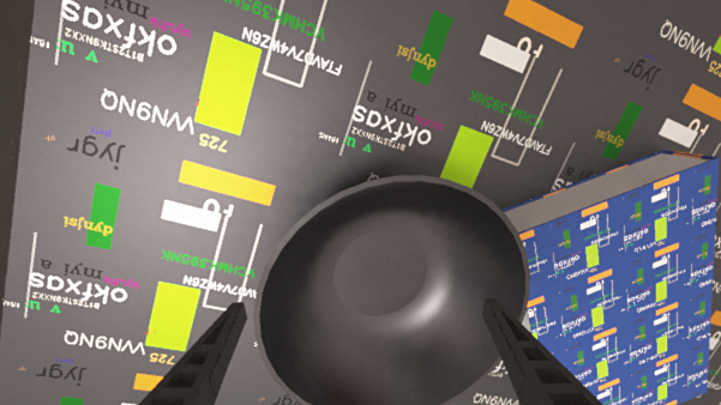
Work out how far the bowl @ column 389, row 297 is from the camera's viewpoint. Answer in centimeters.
23.7 cm.

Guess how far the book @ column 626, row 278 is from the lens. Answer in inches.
9.0 in.

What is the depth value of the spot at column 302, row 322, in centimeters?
21.3 cm.

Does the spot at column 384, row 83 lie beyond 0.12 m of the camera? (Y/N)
Y.

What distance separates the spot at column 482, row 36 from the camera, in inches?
7.9 in.

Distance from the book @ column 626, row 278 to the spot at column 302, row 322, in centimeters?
22.0 cm.

